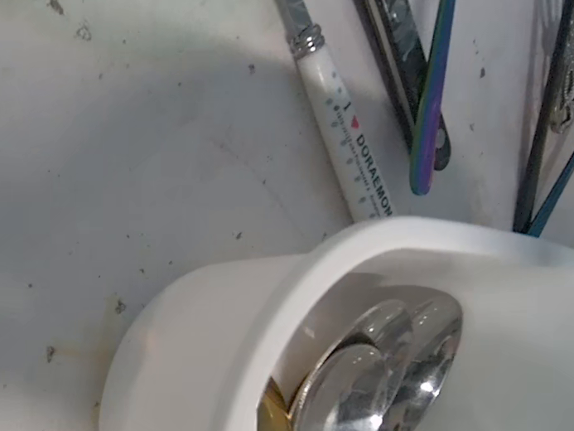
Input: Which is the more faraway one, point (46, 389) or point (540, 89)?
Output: Point (540, 89)
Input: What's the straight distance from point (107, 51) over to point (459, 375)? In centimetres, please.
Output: 15.8 cm
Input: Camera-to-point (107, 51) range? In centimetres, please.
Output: 14.1 cm
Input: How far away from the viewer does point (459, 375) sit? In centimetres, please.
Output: 21.4 cm
